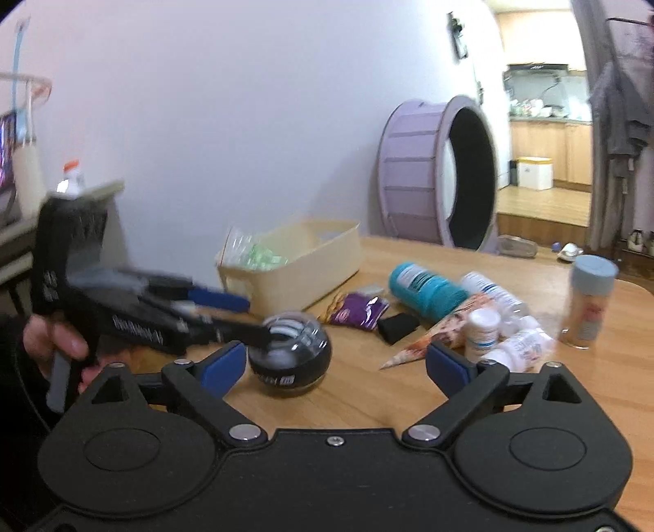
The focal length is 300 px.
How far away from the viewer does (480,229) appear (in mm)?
1582

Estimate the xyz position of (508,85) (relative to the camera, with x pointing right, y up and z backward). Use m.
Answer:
(2.009, 2.159, -2.610)

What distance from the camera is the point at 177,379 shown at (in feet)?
0.27

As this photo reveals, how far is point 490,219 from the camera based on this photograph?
1558 mm

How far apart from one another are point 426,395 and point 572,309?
0.542 feet

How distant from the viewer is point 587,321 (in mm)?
210

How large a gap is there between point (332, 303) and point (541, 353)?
0.785ft

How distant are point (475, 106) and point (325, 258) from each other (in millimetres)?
1300

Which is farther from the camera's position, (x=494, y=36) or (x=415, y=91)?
(x=494, y=36)

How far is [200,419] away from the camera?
0.06 metres

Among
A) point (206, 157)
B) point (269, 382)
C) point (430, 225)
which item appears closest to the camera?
point (269, 382)

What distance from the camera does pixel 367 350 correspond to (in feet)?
0.96

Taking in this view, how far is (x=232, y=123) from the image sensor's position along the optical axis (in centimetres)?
86.4

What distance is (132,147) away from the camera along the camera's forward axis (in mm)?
670

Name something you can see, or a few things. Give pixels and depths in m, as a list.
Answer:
- ball (294, 364): 0.226 m

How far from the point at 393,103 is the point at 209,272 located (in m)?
1.18

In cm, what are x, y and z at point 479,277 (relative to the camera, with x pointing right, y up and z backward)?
(16.2, -0.6, -31.6)

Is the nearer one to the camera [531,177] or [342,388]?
[342,388]
